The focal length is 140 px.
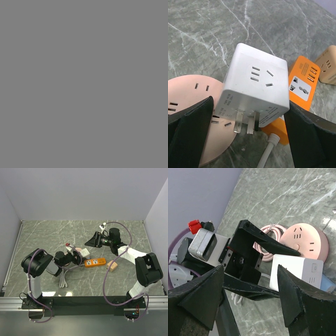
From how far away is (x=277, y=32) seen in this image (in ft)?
1.083

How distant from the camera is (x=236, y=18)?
308 mm

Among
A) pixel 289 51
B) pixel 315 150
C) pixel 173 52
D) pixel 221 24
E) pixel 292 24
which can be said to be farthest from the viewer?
pixel 292 24

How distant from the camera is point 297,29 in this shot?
1.215 feet

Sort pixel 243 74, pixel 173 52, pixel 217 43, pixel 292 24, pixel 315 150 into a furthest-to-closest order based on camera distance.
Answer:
pixel 292 24
pixel 217 43
pixel 173 52
pixel 243 74
pixel 315 150

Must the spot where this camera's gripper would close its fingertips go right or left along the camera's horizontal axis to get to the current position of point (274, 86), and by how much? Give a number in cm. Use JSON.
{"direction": "right", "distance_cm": 2.5}

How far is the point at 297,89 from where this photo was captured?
0.209m

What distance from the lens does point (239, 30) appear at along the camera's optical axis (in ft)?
0.951

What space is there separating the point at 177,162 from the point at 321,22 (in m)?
0.522

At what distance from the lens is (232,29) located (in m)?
0.284

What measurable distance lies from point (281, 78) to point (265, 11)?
30.5 centimetres

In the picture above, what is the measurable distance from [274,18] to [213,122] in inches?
12.75

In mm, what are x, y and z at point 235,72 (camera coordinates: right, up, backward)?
(-14, 10, -115)

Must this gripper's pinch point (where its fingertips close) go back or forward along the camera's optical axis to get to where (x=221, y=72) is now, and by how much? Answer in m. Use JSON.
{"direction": "forward", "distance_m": 0.070}

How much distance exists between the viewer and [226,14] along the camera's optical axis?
30.4 cm

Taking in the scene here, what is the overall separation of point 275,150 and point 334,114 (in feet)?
0.472

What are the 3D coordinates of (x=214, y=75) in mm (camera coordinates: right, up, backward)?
(-57, 13, -212)

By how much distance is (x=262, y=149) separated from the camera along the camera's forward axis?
0.176 meters

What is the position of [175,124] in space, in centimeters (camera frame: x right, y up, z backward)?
(-4.5, -2.3, -7.9)

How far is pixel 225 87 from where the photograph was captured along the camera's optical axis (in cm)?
10.7

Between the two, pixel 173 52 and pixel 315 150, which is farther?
pixel 173 52

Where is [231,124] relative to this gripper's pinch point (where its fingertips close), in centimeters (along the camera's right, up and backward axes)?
(-1.9, -2.6, -0.2)

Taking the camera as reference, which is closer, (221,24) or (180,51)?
(180,51)

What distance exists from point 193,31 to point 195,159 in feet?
0.711

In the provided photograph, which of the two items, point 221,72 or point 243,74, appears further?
point 221,72

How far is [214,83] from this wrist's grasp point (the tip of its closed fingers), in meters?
0.051
